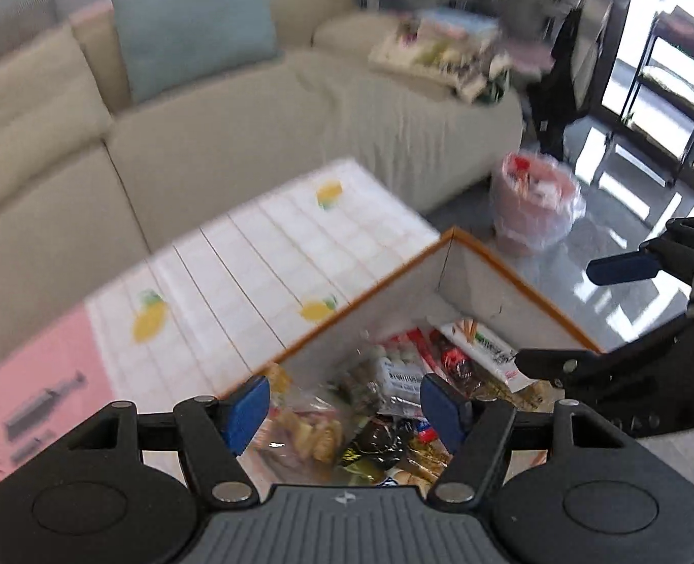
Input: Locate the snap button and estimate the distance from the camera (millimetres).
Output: I can't answer that: there isn't a snap button in the photo.
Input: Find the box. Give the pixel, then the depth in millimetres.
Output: (394, 288), 375 mm
